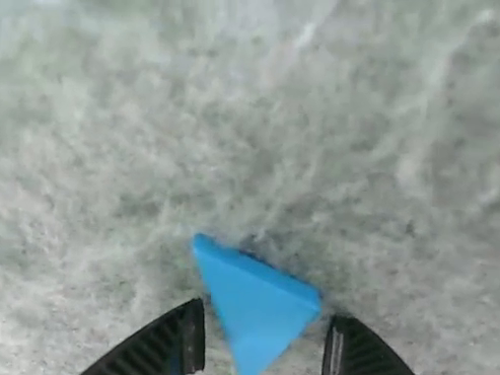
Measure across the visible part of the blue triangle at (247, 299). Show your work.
True size ~ 2.2 cm
Opposite edges: (216, 311), (299, 280)
Apparent size = sqrt((299 - 216)**2 + (311 - 280)**2) = 89 px
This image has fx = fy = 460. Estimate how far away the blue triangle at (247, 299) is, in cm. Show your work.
Depth = focal length * true size / apparent size = 460 * 2.2 / 89 = 11.4 cm
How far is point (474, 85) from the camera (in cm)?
8.5
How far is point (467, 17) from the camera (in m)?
0.079
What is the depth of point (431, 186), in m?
0.096
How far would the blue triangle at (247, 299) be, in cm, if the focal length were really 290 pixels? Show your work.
Depth = focal length * true size / apparent size = 290 * 2.2 / 89 = 7.2 cm
